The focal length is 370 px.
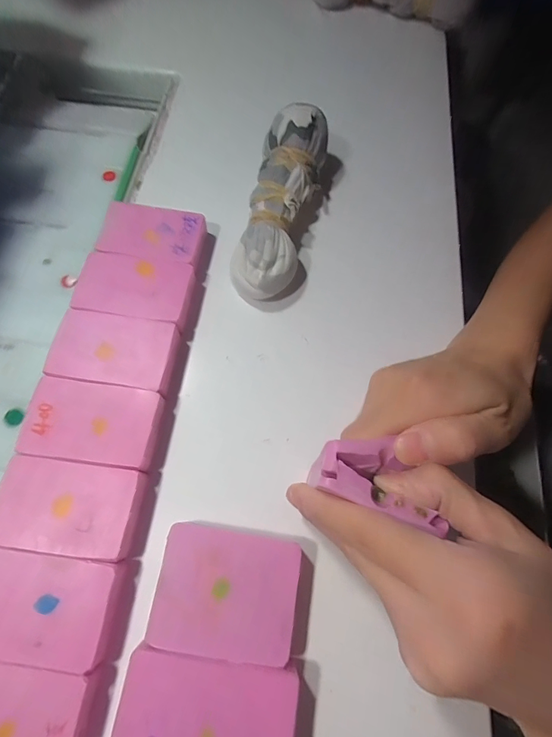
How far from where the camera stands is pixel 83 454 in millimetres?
200

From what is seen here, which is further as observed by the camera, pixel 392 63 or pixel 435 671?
pixel 392 63

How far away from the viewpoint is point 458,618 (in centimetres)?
11.1

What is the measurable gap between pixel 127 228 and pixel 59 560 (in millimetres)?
207

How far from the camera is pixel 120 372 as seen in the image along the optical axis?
218 mm

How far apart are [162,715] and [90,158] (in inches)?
13.99

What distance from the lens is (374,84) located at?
1.556 feet

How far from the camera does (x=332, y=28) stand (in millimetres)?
404

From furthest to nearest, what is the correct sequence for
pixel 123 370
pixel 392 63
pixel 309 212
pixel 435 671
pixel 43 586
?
pixel 392 63 → pixel 309 212 → pixel 123 370 → pixel 43 586 → pixel 435 671

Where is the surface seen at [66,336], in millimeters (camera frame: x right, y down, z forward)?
(-128, -20, 224)

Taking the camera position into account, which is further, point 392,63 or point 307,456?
point 392,63

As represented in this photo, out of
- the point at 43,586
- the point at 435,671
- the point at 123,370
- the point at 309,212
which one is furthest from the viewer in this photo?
the point at 309,212

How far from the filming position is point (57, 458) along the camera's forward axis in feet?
0.649

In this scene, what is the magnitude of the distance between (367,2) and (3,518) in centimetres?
54.2

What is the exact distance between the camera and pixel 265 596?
0.586ft

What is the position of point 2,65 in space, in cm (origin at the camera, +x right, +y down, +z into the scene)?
(-25.1, -27.8, 33.6)

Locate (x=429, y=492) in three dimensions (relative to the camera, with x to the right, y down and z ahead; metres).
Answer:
(0.061, 0.049, 0.145)

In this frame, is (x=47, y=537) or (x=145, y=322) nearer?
(x=47, y=537)

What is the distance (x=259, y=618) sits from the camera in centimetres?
17.5

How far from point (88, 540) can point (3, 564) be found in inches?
1.56

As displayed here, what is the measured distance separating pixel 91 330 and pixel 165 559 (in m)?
0.139

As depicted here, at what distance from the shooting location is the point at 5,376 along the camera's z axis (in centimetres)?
22.3
